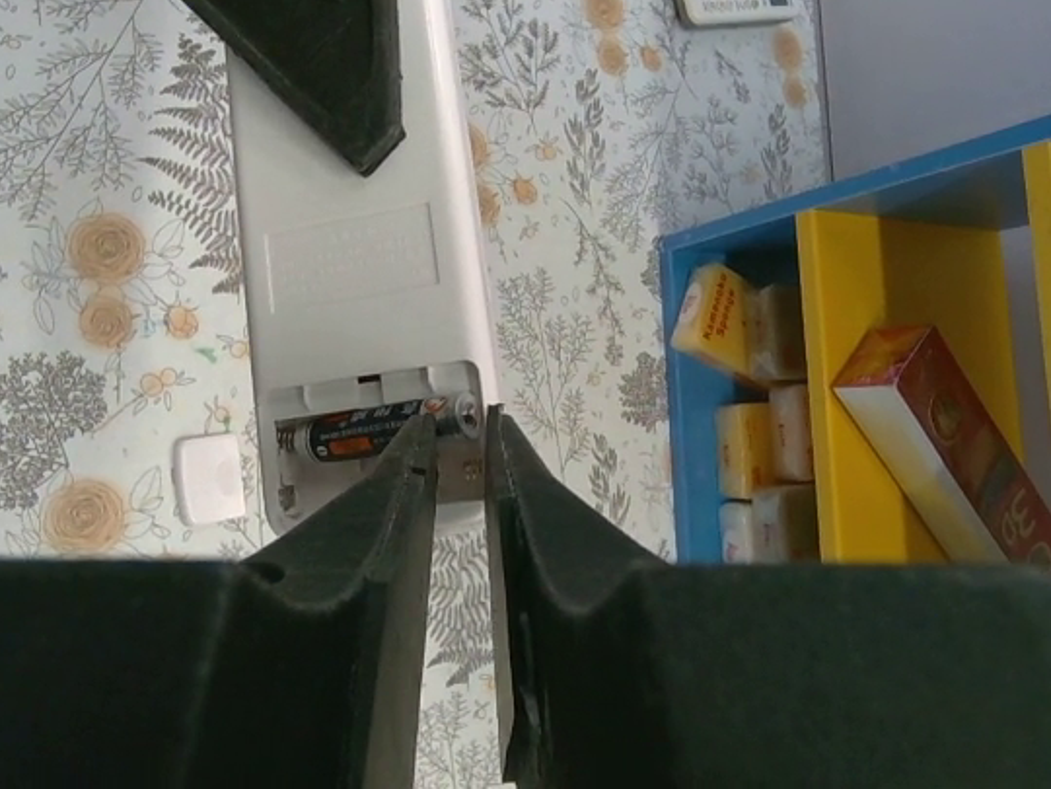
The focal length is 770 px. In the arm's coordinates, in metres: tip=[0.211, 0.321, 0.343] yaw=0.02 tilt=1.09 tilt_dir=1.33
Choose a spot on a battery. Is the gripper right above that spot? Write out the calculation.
Battery: at (343, 437)
Going straight down, the gripper lands at: (448, 429)
Offset right in the picture ≈ -0.016 m
Offset up in the picture ≈ -0.002 m
Picture right, in the arm's axes = (cos(yaw), sin(yaw)) = (cos(0.02), sin(0.02)) = (1.000, 0.020)
Picture up, in the arm's axes = (-sin(yaw), cos(yaw)) = (-0.020, 1.000)
Move = offset right * picture right + offset up * picture up = -0.016 * (1.000, 0.020) + (-0.002) * (-0.020, 1.000) = (-0.016, -0.002) m
Target = tip + move = (0.211, 0.321) + (-0.016, -0.002) = (0.195, 0.319) m
Distance to move = sqrt((-0.016)^2 + (-0.002)^2) = 0.016 m
Lined up (within 0.02 m)? 0.016 < 0.02, so yes
